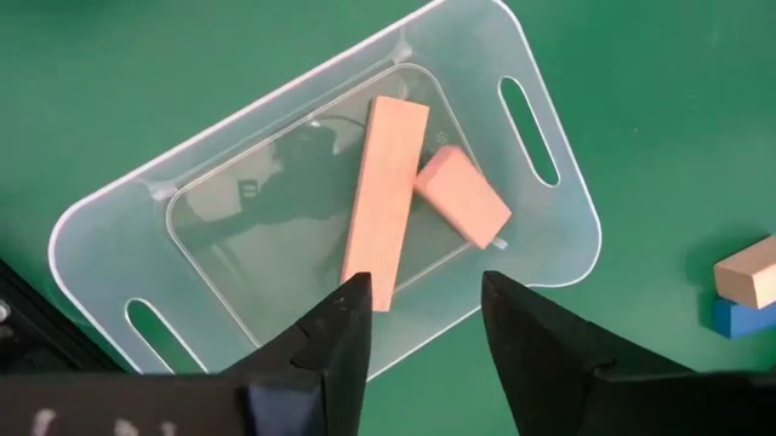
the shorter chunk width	1.3 inches
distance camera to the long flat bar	8.5 inches
